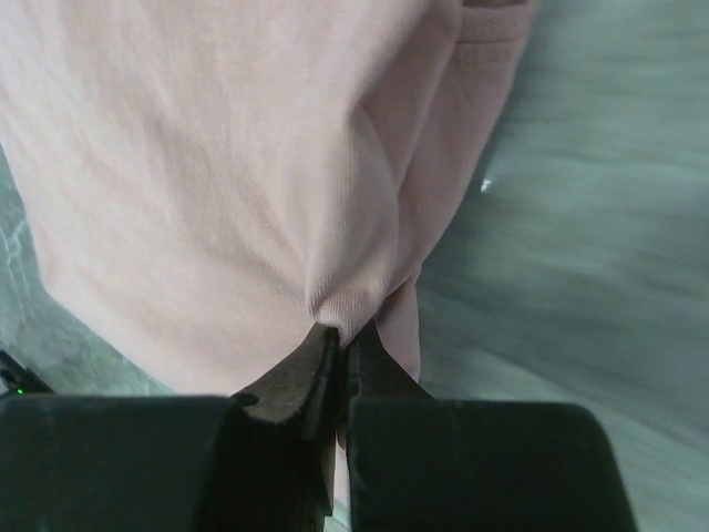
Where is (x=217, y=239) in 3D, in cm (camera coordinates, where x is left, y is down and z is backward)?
(5.8, -0.9, -17.3)

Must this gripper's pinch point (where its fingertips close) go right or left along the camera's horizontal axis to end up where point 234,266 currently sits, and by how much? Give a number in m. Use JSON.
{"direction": "left", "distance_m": 0.046}

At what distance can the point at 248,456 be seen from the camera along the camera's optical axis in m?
0.040

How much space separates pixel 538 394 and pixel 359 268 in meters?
0.071

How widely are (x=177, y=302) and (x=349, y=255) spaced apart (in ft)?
0.397

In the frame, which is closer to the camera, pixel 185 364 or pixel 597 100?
pixel 597 100

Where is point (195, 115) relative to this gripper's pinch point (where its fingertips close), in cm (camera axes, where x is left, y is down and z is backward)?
(5.6, -7.3, -1.0)

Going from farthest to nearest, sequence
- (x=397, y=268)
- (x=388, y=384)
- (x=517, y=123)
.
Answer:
(x=397, y=268) > (x=517, y=123) > (x=388, y=384)

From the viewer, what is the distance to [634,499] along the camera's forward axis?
5.30 inches

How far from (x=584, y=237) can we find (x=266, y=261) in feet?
0.345

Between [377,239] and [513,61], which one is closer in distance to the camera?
[513,61]

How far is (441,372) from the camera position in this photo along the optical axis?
15.8 centimetres

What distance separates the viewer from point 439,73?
10.6 centimetres

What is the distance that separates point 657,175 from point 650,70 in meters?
0.022

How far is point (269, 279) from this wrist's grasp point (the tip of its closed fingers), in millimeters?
36

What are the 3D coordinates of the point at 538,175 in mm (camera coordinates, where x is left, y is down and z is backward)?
(-45, -22, -110)

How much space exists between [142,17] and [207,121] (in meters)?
0.044

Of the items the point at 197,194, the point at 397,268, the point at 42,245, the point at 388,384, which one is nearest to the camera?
the point at 388,384

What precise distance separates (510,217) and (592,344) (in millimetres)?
42

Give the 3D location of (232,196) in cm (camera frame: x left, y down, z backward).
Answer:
(4.8, -2.5, -16.1)

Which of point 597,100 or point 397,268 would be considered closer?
point 597,100

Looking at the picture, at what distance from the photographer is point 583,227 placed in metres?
0.109

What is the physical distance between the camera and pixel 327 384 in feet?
0.278

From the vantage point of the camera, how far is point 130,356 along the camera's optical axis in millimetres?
239

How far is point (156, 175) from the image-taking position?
0.595 ft

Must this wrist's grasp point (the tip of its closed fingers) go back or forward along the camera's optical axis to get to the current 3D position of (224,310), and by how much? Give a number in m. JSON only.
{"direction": "forward", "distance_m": 0.038}

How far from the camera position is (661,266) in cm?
10.3
